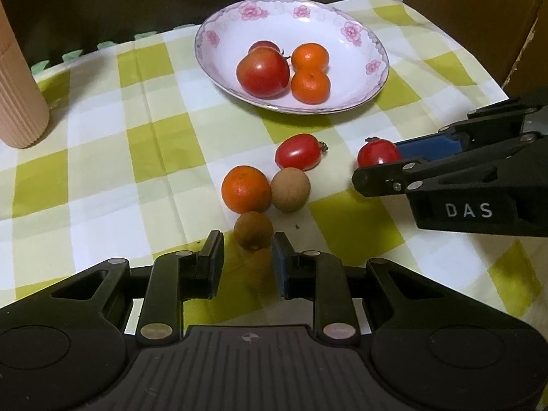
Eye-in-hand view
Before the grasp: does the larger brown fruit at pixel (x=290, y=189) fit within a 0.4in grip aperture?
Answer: no
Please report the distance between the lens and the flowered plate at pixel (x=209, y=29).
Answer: 11.3in
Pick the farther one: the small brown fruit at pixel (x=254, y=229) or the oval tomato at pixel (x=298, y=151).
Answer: the oval tomato
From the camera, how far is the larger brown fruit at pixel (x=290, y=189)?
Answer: 8.0in
